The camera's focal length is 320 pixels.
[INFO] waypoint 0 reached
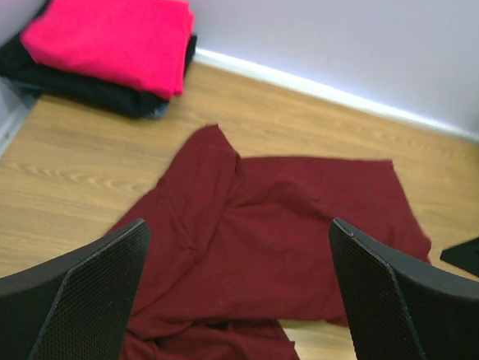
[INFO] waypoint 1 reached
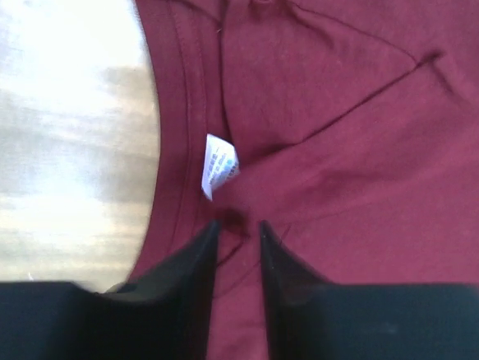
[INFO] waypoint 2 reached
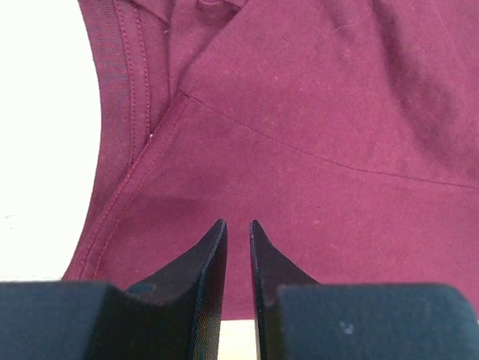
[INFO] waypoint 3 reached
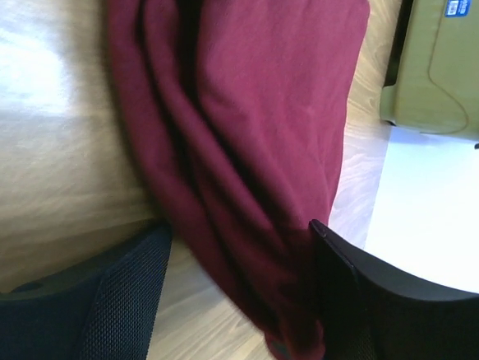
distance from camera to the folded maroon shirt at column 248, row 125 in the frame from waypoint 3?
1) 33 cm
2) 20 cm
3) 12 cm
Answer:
3
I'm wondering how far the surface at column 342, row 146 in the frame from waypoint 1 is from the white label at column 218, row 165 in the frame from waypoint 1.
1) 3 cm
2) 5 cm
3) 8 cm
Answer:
3
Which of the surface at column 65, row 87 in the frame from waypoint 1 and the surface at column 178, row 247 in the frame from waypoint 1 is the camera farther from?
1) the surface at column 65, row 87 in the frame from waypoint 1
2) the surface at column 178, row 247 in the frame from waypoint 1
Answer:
2
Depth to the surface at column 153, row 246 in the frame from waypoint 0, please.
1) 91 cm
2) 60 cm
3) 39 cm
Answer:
3
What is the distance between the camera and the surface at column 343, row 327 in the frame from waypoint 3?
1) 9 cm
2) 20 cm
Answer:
1
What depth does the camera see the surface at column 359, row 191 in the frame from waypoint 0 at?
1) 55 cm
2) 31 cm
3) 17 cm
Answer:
1
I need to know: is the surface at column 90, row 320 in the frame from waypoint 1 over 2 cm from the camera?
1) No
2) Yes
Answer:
2
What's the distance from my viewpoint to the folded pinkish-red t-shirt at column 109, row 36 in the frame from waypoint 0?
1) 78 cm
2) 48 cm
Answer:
2
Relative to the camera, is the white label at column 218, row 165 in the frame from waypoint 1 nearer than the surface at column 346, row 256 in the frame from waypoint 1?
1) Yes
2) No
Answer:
1
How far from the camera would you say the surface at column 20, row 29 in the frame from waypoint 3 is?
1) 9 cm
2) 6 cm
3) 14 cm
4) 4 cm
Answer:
1
